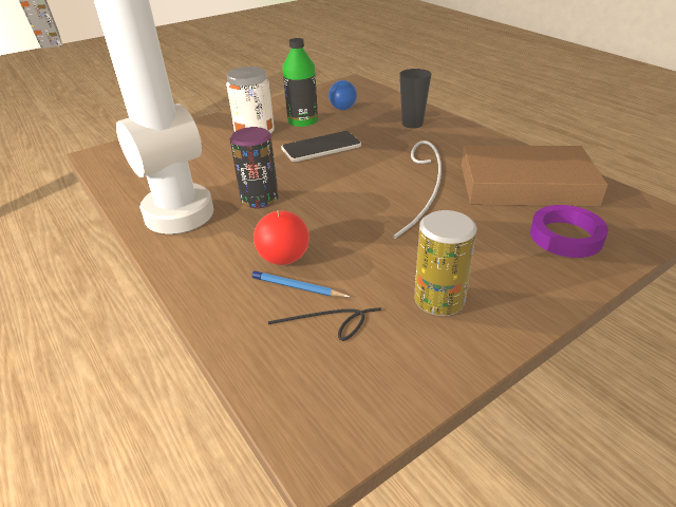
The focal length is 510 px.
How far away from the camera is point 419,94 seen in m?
1.049

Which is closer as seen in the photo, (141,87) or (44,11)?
(141,87)

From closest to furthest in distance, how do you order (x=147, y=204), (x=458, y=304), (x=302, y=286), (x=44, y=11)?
(x=458, y=304), (x=302, y=286), (x=147, y=204), (x=44, y=11)

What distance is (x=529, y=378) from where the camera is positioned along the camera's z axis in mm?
1414

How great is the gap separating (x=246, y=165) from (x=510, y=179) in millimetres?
429

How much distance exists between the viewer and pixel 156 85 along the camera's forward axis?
0.698 metres

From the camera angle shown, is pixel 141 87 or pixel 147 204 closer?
pixel 141 87

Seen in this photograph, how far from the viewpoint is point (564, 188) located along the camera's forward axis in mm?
819

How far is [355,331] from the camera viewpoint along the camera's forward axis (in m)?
0.627

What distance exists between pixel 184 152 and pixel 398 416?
19.40 inches

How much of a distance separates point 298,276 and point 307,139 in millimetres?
428

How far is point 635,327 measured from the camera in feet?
5.083

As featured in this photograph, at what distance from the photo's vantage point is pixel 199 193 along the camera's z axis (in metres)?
0.843

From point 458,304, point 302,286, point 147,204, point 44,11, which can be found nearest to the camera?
point 458,304

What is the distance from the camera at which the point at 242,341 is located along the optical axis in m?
0.624

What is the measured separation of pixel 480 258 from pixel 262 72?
1.953 feet

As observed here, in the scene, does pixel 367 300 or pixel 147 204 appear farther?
pixel 147 204

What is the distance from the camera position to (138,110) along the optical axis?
709 mm

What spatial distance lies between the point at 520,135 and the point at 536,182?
198.0 cm

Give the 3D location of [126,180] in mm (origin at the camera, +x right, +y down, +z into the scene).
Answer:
(-401, -139, 962)

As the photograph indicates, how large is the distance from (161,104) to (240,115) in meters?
0.345

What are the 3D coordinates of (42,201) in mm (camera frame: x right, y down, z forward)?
(-1323, -234, 2277)

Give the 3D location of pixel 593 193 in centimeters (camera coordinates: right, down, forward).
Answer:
(41.2, -9.6, 82.0)
